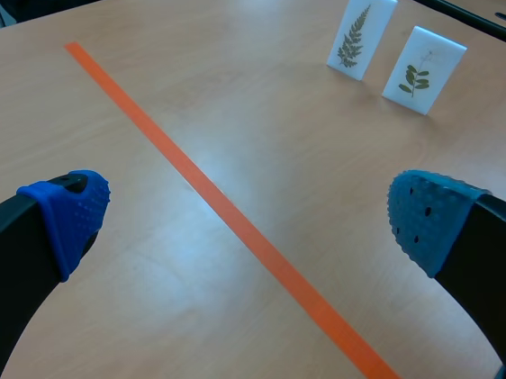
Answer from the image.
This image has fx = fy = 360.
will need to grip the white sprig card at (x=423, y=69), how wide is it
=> about 62 mm
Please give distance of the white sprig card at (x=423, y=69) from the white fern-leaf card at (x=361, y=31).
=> about 91 mm
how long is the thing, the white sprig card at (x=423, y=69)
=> about 93 mm
